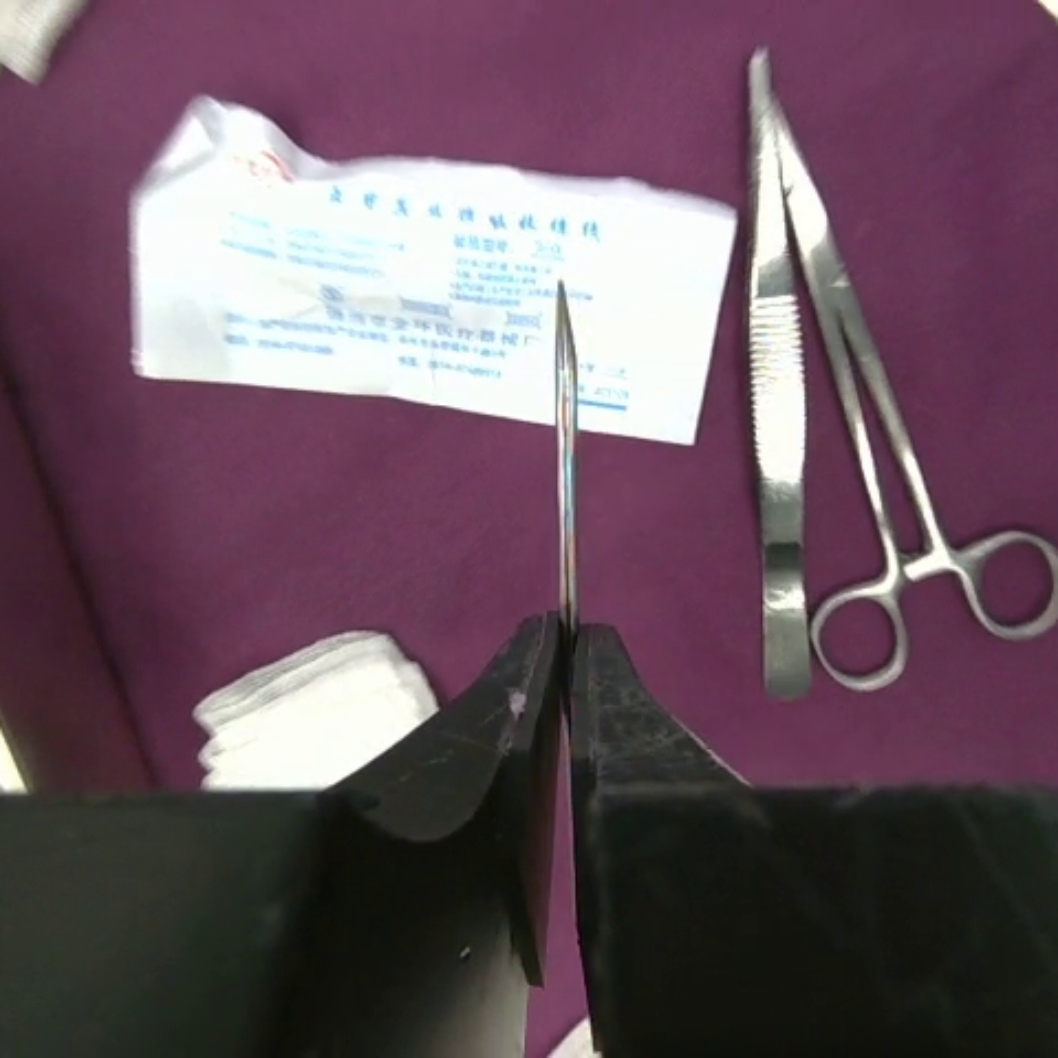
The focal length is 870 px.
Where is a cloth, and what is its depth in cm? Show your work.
Position in the image: (296, 726)
Opposite edges: (205, 767), (419, 669)
Size in the image = √((419 − 205)² + (767 − 669)²) = 235 px
Actual size ≈ 5.3 cm
Depth = focal length × actual size / size in the image = 870 × 5.3 / 235 = 19.6 cm
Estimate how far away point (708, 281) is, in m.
0.16
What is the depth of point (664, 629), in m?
0.19
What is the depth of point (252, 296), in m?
0.17
